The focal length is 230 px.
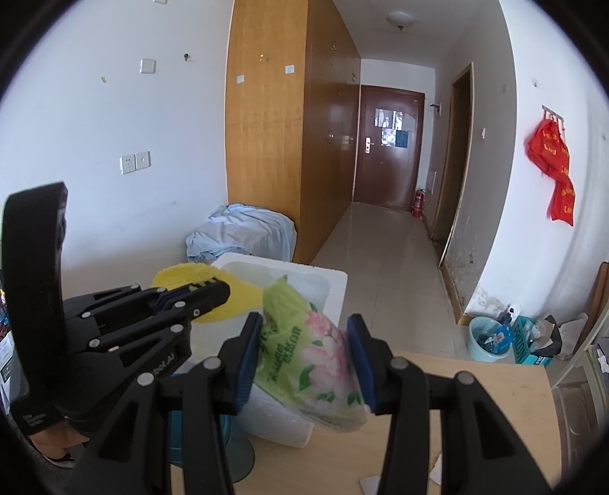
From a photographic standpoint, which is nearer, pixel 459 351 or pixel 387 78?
pixel 459 351

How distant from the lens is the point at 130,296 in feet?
0.421

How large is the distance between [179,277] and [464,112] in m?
2.903

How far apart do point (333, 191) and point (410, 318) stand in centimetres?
153.7

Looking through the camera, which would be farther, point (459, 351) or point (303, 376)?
point (459, 351)

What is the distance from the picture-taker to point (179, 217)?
1.261m

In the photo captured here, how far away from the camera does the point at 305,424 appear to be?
17.0 cm

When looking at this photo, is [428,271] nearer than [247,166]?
No

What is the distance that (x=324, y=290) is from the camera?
28.7 cm

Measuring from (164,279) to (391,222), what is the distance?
3270 mm

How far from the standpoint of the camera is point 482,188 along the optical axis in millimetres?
1250

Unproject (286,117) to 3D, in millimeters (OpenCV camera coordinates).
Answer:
(-113, -885, 1260)

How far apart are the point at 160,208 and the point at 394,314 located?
5.355ft

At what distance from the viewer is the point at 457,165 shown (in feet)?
6.808

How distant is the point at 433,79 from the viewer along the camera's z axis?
2.410 metres

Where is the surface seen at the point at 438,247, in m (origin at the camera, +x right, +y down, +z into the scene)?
(1.575, -0.146, 2.441)

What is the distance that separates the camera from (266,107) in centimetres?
125.8

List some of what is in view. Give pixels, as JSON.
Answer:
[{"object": "wooden table", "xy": [521, 405]}]
